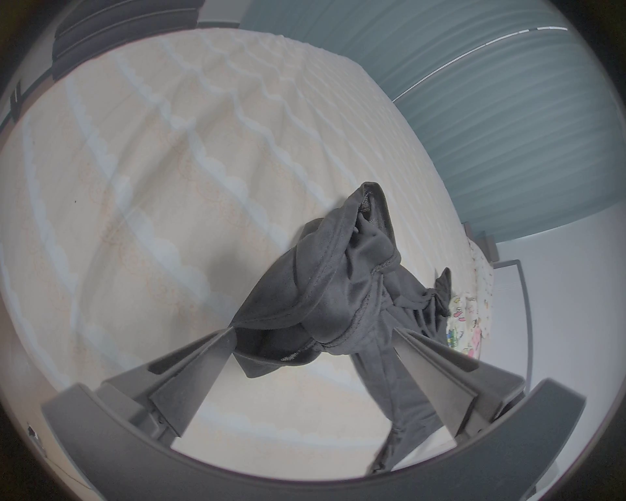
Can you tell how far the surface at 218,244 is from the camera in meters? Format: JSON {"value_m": 0.120}
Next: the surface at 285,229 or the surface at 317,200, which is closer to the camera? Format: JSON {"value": "surface at 285,229"}
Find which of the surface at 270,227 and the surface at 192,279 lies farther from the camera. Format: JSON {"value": "surface at 270,227"}
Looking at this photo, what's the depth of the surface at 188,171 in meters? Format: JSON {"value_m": 0.113}
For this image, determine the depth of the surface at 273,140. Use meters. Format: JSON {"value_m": 0.173}
